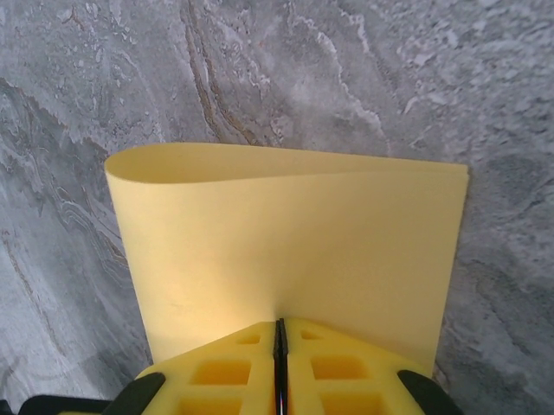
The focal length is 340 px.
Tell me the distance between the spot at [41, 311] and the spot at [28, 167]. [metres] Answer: 0.099 metres
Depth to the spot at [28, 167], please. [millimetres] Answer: 203 millimetres
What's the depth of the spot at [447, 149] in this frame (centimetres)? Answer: 6.4 centimetres
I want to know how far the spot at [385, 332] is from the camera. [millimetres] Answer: 77 millimetres
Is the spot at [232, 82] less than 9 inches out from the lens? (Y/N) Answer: Y
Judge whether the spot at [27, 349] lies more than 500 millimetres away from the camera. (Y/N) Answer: N
